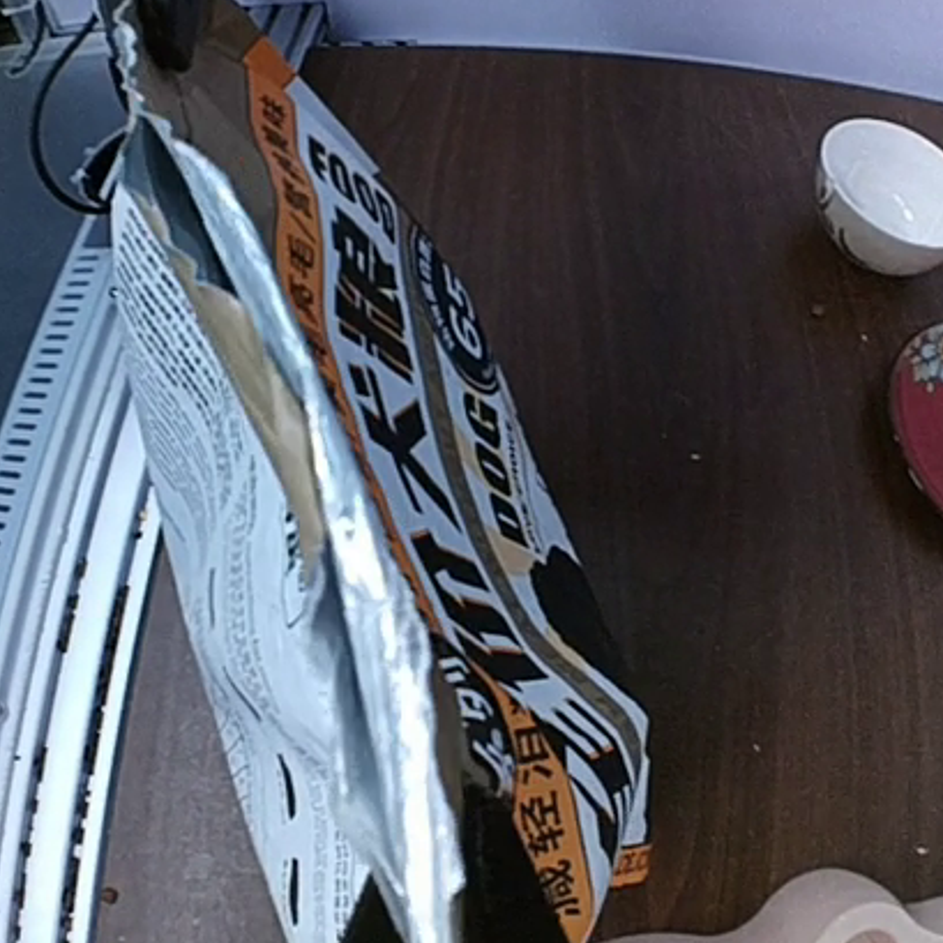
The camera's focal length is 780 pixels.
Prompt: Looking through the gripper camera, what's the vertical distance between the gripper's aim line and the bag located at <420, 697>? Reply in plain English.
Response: Looks like 3.5 centimeters up.

